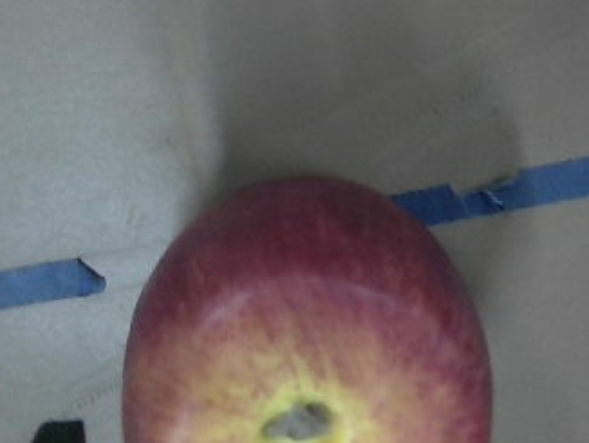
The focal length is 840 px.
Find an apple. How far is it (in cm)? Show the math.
Position in the image: (309, 375)
Opposite edges: (125, 371), (488, 371)
Span in the image = 488 - 125 = 363 px
Physical span: about 6.5 cm
Distance from the camera = focal length * physical span / span in the image = 840 * 6.5 / 363 = 15.0 cm
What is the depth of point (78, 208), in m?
0.204
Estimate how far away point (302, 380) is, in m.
0.143
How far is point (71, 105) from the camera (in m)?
0.198
